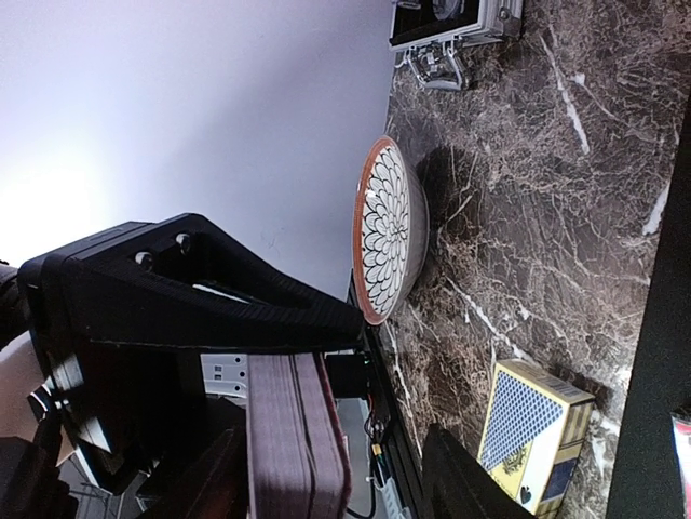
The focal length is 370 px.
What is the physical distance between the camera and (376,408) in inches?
17.69

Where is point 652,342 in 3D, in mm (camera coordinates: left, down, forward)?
(-130, 34, 110)

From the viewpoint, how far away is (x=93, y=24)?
0.390 metres

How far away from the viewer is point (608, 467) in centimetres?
12.1

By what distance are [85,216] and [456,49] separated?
0.596m

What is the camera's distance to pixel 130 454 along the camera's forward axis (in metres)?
0.118

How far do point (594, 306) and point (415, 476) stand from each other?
0.279 m

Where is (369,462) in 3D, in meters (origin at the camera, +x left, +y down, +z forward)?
(-0.049, 0.289, 0.475)

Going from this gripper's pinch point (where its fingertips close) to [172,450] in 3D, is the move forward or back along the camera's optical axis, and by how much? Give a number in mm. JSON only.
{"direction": "forward", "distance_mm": 36}

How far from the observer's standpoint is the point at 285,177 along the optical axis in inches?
21.74

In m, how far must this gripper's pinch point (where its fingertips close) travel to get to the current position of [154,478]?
0.079

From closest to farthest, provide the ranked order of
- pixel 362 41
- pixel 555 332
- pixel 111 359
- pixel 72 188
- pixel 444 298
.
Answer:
1. pixel 111 359
2. pixel 555 332
3. pixel 444 298
4. pixel 362 41
5. pixel 72 188

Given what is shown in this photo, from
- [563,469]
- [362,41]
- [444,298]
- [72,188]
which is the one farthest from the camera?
[72,188]

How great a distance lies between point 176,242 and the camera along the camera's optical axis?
0.109 metres

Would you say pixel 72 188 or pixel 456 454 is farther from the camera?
pixel 72 188

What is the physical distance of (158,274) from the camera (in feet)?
0.319

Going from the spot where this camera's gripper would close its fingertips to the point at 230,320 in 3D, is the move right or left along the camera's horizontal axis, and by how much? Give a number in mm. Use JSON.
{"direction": "left", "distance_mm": 26}

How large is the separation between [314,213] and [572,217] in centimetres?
45.3

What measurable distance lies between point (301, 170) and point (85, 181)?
1.178 ft

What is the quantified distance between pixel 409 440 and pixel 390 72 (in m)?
0.486

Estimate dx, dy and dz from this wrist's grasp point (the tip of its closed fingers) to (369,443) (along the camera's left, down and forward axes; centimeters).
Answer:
(-4.9, 21.0, 39.0)

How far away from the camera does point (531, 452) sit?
0.155m

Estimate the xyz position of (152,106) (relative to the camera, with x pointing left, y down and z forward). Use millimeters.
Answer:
(270, -226, 469)

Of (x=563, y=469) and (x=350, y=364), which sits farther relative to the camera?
(x=350, y=364)

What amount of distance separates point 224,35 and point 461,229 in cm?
41.7

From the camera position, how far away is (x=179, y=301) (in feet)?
0.276

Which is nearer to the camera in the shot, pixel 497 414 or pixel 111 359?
pixel 111 359
